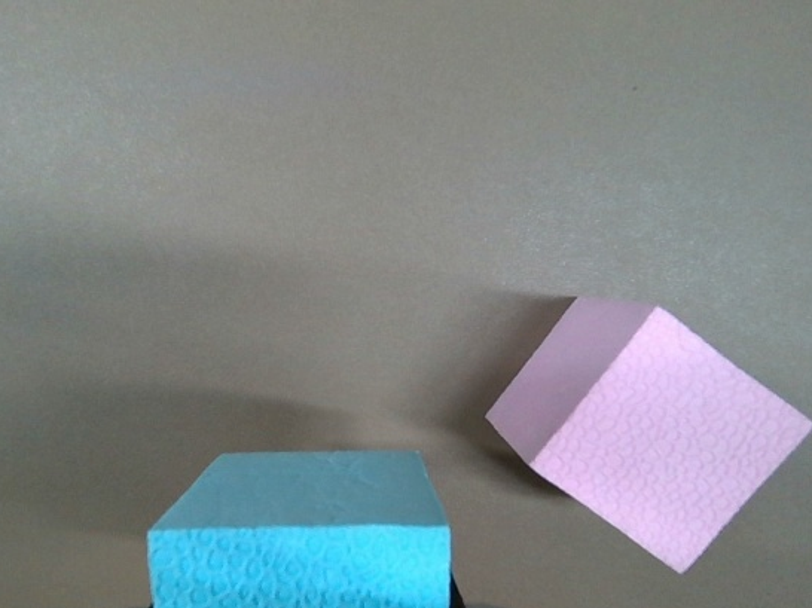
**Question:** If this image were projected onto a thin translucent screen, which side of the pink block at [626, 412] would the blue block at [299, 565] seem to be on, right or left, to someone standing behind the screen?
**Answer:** right

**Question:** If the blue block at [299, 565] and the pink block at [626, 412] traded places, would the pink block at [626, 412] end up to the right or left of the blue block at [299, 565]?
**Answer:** left

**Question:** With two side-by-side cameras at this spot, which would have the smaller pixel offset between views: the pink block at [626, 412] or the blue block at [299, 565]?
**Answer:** the pink block

